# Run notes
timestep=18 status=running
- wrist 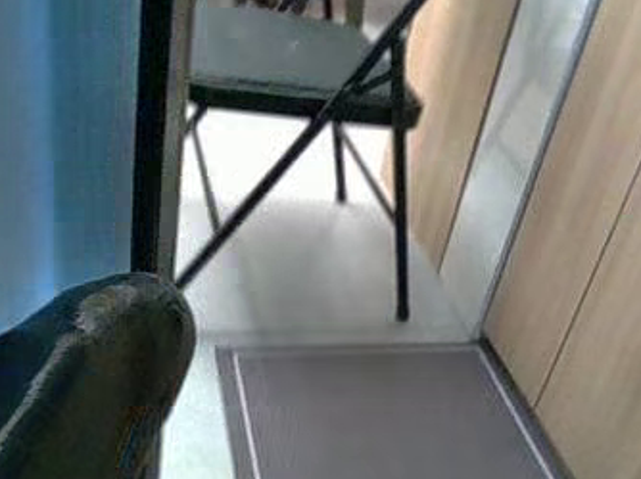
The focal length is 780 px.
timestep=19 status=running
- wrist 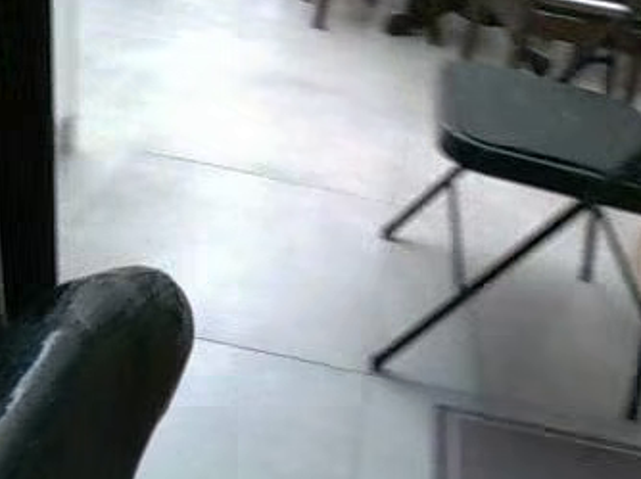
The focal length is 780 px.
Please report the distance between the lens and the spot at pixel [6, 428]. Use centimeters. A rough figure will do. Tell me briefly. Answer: That's 7 centimeters.
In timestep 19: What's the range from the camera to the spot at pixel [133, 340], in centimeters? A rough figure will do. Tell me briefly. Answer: Estimated at 9 centimeters.
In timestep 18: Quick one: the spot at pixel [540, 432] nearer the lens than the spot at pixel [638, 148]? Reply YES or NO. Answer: NO
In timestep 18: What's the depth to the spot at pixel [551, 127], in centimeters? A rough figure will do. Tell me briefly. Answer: Looks like 122 centimeters.
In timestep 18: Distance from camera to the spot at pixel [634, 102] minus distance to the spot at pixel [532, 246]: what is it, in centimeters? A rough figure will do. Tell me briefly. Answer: Estimated -24 centimeters.
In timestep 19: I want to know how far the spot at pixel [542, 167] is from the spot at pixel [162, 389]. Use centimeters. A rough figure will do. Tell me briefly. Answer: I'd say 94 centimeters.
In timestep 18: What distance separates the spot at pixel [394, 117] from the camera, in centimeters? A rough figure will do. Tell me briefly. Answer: Close to 103 centimeters.
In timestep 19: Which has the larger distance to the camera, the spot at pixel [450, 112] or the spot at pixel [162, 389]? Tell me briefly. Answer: It would be the spot at pixel [450, 112].
